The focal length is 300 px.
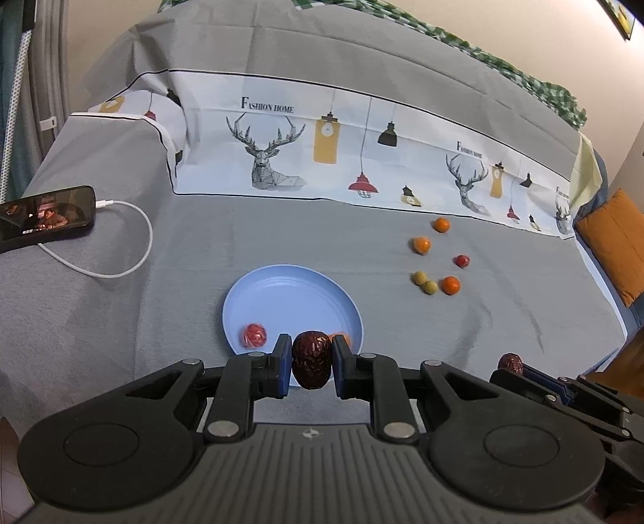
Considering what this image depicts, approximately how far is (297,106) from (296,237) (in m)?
0.338

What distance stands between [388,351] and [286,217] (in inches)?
12.76

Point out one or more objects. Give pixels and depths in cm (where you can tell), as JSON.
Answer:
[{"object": "orange fruit", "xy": [343, 334]}, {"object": "sofa seat", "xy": [193, 258], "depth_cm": 46.6}, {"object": "orange cushion", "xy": [616, 241]}, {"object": "small red wrapped fruit", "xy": [254, 335], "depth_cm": 37.4}, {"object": "light blue plate", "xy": [290, 294], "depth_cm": 45.6}, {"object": "white cable", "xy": [151, 235]}]

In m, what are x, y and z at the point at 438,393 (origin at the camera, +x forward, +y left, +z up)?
(0.075, -0.036, -0.035)

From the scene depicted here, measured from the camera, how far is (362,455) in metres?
0.052

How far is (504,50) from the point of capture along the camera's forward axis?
685mm

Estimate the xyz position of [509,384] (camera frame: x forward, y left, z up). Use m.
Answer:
(0.153, -0.127, -0.075)

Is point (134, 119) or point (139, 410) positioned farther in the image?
point (134, 119)

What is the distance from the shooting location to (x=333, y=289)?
18.37 inches

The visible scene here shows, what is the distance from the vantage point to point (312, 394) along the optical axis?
0.360 m

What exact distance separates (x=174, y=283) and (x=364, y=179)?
52.3 cm

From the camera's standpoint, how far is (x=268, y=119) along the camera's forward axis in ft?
2.091

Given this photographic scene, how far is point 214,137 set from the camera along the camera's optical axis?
1.975 feet

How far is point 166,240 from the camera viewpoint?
473 millimetres

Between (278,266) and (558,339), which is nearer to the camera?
(278,266)

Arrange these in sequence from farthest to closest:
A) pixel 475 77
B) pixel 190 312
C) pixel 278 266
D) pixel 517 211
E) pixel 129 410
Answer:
pixel 517 211
pixel 475 77
pixel 278 266
pixel 190 312
pixel 129 410

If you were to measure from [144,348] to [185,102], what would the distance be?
50.9 cm

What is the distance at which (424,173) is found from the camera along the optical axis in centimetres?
78.8
